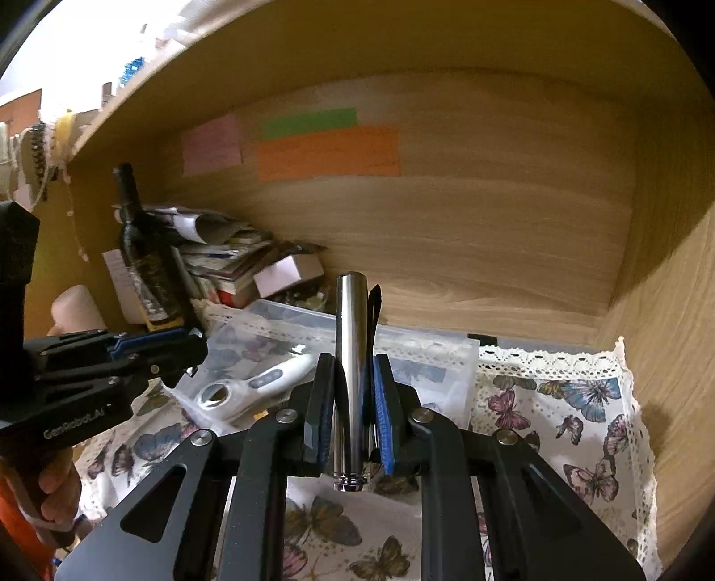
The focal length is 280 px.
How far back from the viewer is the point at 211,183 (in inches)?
15.67

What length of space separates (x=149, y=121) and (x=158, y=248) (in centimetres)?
17.3

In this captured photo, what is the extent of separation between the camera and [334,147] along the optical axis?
309 mm

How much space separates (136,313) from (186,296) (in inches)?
6.41

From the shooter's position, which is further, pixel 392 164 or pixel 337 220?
pixel 337 220

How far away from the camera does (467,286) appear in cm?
34.1

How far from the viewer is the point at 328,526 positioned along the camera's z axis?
160mm

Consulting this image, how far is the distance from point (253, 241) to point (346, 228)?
0.136 meters

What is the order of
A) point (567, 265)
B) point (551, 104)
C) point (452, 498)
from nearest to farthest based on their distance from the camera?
point (452, 498) < point (551, 104) < point (567, 265)

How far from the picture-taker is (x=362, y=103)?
10.51 inches

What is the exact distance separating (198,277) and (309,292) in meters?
0.161

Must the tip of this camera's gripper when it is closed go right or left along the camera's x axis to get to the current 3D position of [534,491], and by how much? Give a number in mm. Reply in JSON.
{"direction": "right", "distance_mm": 47}

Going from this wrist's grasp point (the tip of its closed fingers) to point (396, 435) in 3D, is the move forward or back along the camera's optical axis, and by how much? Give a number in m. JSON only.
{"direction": "back", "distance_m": 0.058}

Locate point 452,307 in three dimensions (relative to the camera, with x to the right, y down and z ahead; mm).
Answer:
(141, 15, 364)

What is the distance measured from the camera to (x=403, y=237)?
0.342 m

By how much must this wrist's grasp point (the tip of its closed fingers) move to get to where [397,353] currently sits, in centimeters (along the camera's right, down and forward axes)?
(5.5, 3.2, 19.5)

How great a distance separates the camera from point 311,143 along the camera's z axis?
0.315 metres

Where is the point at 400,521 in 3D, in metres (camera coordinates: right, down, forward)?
(0.038, 0.174, 0.159)

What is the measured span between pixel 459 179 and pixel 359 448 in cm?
29.2

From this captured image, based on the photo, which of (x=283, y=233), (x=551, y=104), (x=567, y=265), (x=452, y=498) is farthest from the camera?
(x=283, y=233)

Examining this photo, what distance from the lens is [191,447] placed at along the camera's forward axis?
0.060 m

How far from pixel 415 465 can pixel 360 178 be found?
12.65 inches

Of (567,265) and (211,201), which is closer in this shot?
(567,265)

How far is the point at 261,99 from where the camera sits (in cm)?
29.8

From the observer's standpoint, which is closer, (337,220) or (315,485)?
(315,485)

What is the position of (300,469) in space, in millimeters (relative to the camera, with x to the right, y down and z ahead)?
(-14, 48, 65)

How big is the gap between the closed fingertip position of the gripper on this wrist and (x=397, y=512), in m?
0.143
